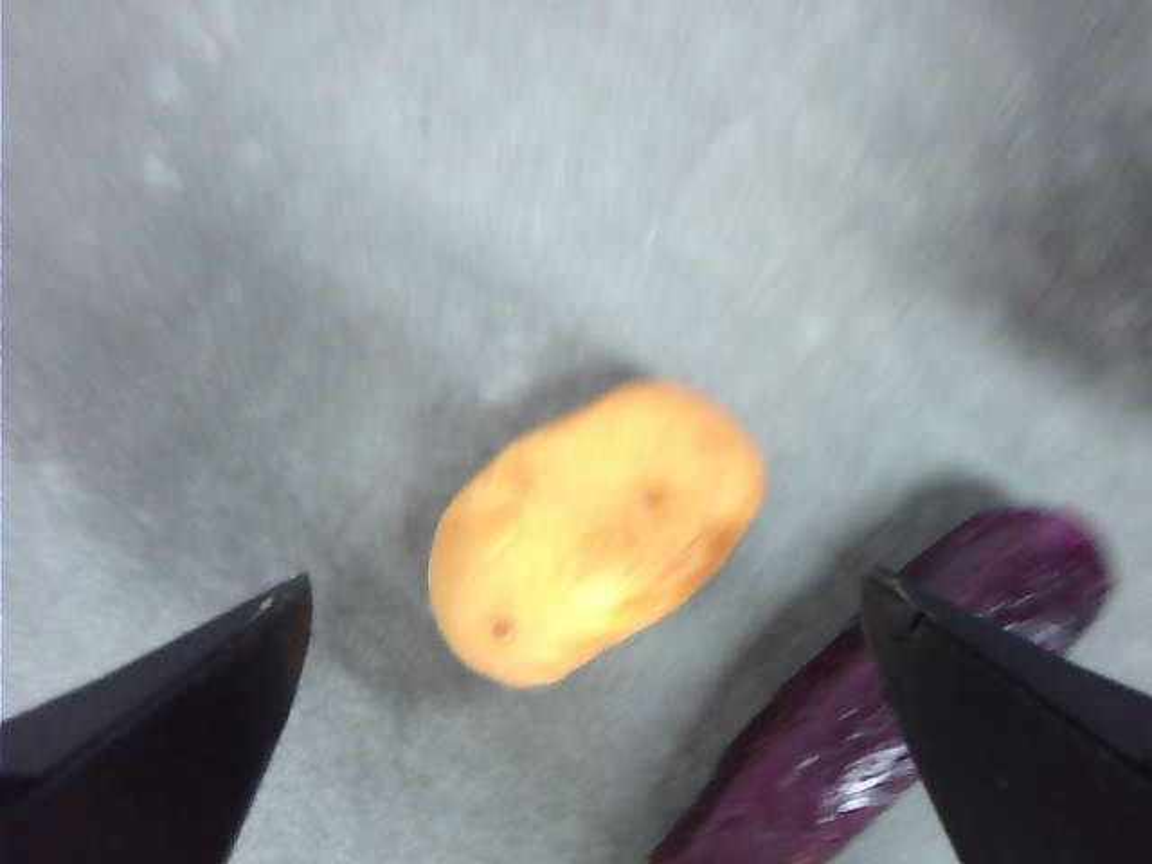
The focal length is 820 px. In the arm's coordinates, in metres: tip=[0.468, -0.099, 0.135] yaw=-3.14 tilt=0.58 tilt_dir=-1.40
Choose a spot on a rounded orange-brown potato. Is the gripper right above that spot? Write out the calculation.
Rounded orange-brown potato: pixel (614, 508)
Where the gripper would land: (620, 601)
Gap right in the picture ≈ -0.001 m
Gap up in the picture ≈ 0.023 m
Picture right, in the arm's axes = (cos(yaw), sin(yaw)) = (cos(-3.14), sin(-3.14)) = (-1.000, -0.002)
Picture up, in the arm's axes = (-sin(yaw), cos(yaw)) = (0.002, -1.000)
Move = gap right × picture right + gap up × picture up = -0.001 × (-1.000, -0.002) + 0.023 × (0.002, -1.000) = (0.001, -0.023) m
Goal = tip + move = (0.468, -0.099) + (0.001, -0.023) = (0.469, -0.122) m
Distance to move = √(0.001² + (-0.023)²) = 0.023 m
Lined up (within 0.02 m)? 0.023 ≥ 0.02, so no
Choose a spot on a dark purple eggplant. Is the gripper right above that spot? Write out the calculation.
Dark purple eggplant: pixel (818, 764)
Where the gripper would land: (620, 601)
Gap right in the picture ≈ 0.048 m
Gap up in the picture ≈ -0.040 m
Picture right, in the arm's axes = (cos(yaw), sin(yaw)) = (cos(-3.14), sin(-3.14)) = (-1.000, -0.002)
Picture up, in the arm's axes = (-sin(yaw), cos(yaw)) = (0.002, -1.000)
Move = gap right × picture right + gap up × picture up = 0.048 × (-1.000, -0.002) + (-0.040) × (0.002, -1.000) = (-0.048, 0.040) m
Goal = tip + move = (0.468, -0.099) + (-0.048, 0.040) = (0.420, -0.059) m
Distance to move = √((-0.048)² + 0.040²) = 0.062 m
Lined up (within 0.02 m)? 0.062 ≥ 0.02, so no
